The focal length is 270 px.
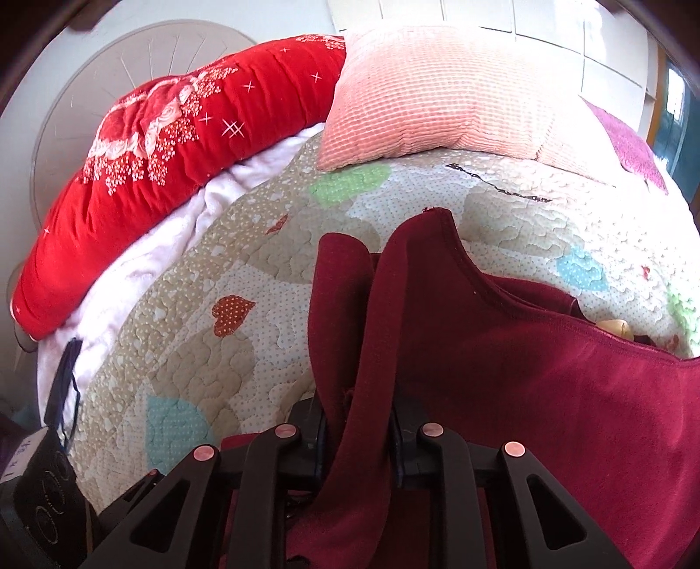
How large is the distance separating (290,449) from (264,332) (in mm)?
142

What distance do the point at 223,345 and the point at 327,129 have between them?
25.0 centimetres

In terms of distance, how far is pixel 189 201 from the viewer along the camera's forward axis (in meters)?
0.360

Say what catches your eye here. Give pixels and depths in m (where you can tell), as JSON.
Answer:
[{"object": "pink ribbed pillow", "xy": [437, 96], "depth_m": 0.200}, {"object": "white sheet", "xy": [109, 306]}, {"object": "red flowered blanket", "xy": [174, 145], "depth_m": 0.270}, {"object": "garment", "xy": [546, 394], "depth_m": 0.122}]

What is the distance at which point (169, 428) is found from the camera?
0.562ft

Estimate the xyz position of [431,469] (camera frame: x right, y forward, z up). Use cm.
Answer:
(2.2, 6.4, -4.4)

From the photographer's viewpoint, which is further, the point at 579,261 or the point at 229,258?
the point at 229,258

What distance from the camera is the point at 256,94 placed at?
30.1 centimetres

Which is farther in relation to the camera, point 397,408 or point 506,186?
point 506,186

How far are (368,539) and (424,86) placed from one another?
349 mm

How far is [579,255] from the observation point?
174 millimetres

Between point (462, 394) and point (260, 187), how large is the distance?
1.074ft

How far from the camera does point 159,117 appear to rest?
0.246 metres

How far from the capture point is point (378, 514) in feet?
0.273

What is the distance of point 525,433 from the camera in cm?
11.6

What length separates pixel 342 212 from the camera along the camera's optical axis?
9.92 inches

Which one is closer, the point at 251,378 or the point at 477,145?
the point at 251,378

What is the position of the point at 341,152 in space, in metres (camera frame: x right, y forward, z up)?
(-0.011, 0.258, 0.174)
